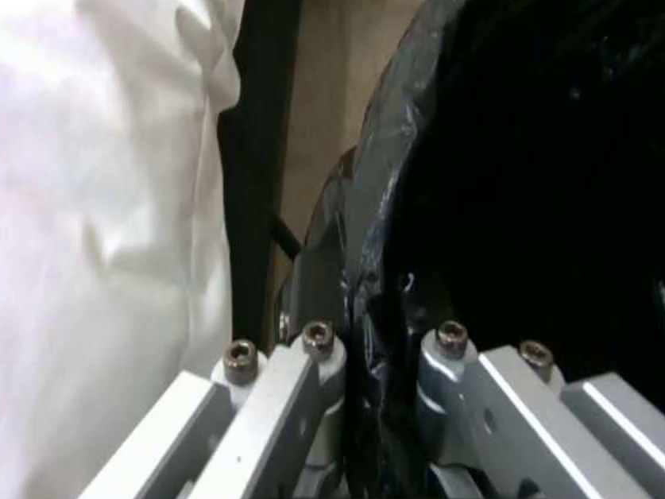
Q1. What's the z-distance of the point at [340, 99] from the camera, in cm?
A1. The depth is 83.6 centimeters.

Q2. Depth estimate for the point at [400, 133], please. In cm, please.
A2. 10.9 centimeters.

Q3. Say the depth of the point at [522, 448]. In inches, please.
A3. 2.9 inches or so.

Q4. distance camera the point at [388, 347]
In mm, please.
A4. Looks like 98 millimeters.

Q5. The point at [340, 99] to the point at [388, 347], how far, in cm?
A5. Approximately 78.2 centimeters.

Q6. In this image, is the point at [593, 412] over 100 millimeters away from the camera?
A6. No

